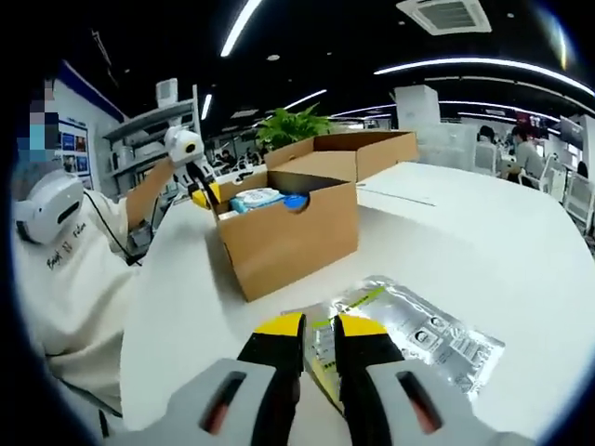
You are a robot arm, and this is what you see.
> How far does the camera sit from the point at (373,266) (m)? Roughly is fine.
0.22 m.
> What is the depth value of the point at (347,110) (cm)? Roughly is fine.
461 cm.
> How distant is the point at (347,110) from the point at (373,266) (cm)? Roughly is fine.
553 cm.
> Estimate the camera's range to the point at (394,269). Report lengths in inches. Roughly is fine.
8 in.
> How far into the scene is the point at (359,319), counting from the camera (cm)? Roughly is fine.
9 cm.
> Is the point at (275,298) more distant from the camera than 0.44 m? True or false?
False.
